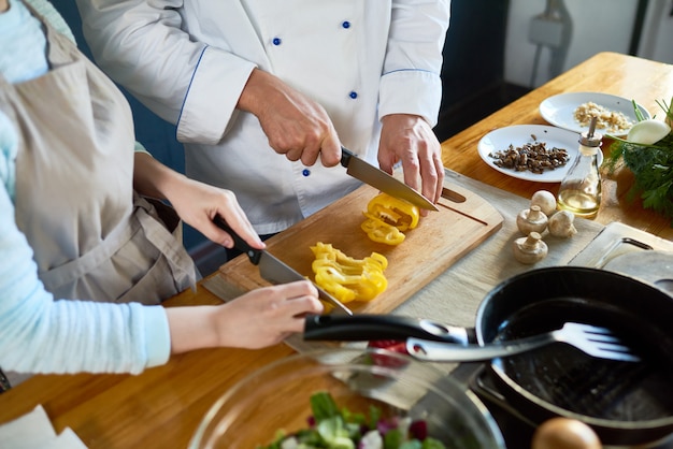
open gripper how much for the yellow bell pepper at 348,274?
0.06 metres.
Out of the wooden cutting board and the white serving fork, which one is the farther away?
The wooden cutting board.
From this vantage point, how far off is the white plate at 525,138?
1.77 metres.
